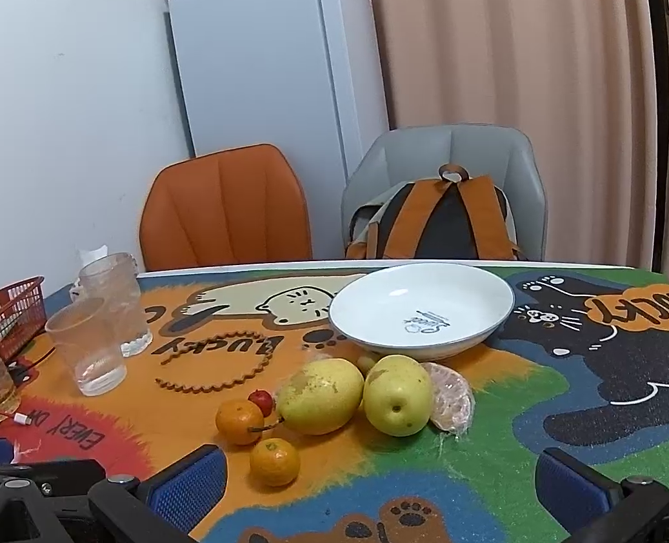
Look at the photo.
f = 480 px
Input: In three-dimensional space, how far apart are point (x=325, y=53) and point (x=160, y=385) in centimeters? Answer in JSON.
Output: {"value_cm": 103.8}
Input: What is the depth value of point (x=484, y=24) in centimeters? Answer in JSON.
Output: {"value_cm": 147.4}
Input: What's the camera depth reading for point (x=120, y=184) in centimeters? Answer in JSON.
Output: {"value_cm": 121.3}
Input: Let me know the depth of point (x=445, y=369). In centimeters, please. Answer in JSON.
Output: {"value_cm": 42.8}
